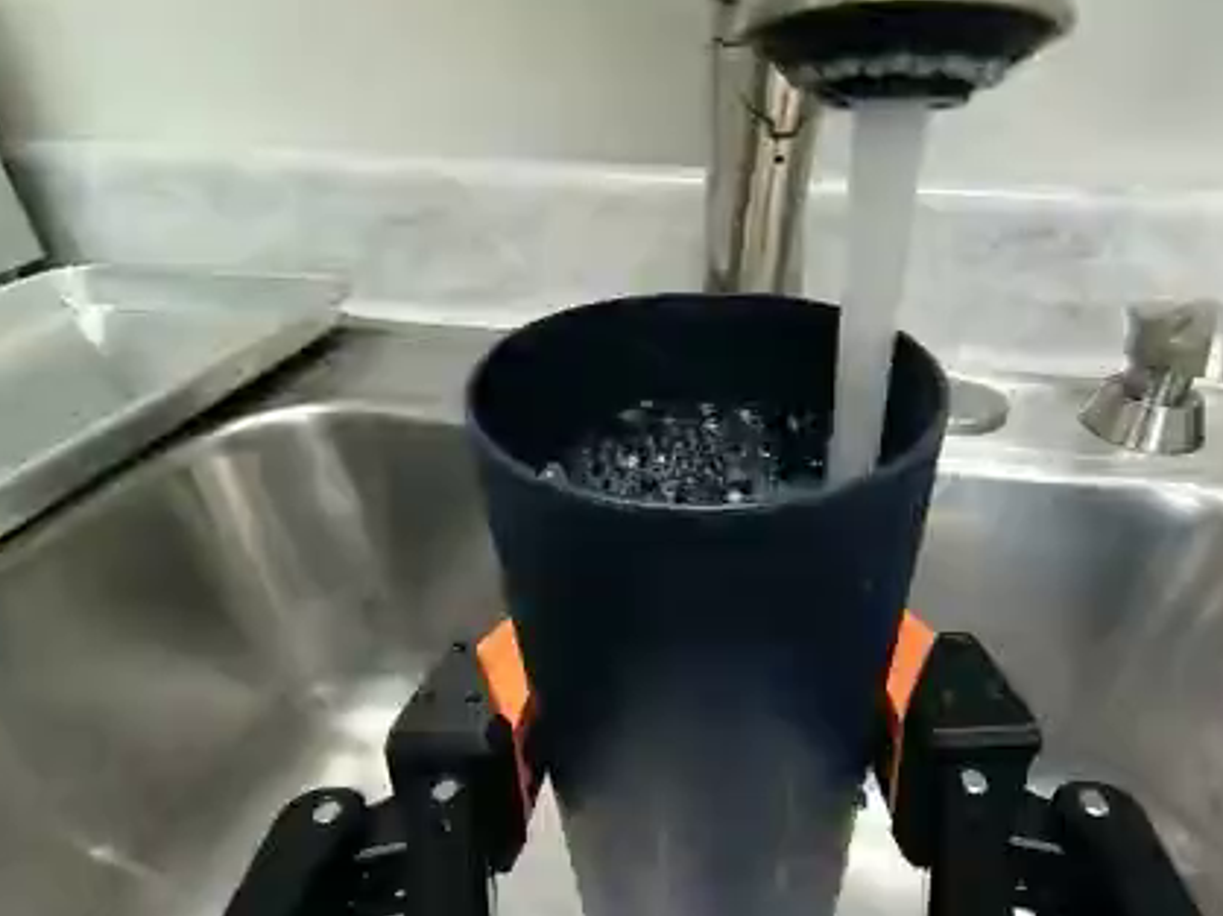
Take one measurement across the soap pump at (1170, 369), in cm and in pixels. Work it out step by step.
Real size ≈ 7.3 cm
Edge pixels: (1134, 449), (1202, 300)
Size in the image = √((1202 − 1134)² + (449 − 300)²) = 164 px
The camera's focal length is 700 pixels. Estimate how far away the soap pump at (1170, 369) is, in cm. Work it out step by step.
Distance = focal length × real size / size in the image = 700 × 7.3 / 164 = 31.2 cm
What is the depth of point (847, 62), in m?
0.105
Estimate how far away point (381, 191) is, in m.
0.437
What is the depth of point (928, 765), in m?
0.124
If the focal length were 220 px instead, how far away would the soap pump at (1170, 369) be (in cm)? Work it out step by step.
Distance = focal length × real size / size in the image = 220 × 7.3 / 164 = 9.8 cm
